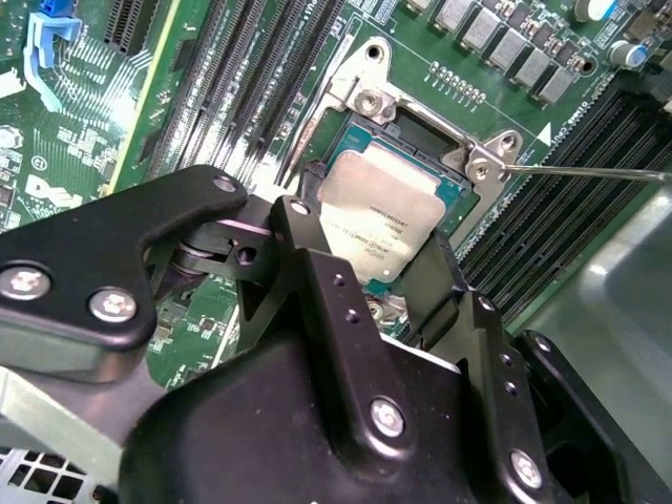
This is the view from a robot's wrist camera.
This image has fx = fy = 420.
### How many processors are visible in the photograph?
There is one processor visible.

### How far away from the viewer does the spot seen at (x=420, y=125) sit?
That's 13.9 cm.

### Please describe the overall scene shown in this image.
A black mechanical gripper with silver screws reaches over a green circuit board. A square, silver-topped chip is near its fingers, beside a metal retention frame. Rows of long, dark slots run along both sides of that area.

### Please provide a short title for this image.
Robotic Gripper Working Over a Circuit Board

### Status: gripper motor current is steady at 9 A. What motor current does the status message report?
9 A

